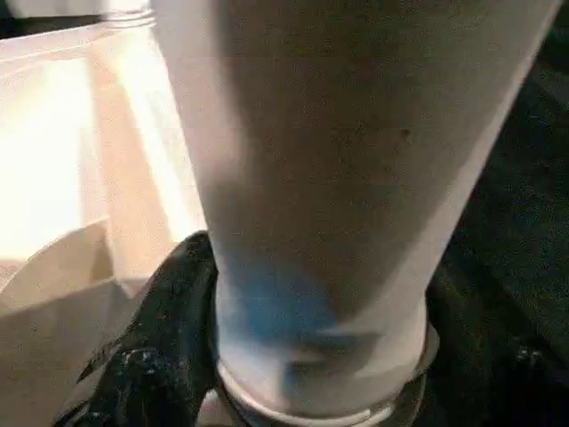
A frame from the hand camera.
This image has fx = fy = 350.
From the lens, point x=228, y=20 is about 1.5 in away.
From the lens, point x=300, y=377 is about 2.9 in away.
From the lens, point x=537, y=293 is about 6.4 in away.
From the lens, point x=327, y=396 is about 2.9 in away.
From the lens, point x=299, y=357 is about 2.8 in away.
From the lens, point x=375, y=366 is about 2.8 in away.
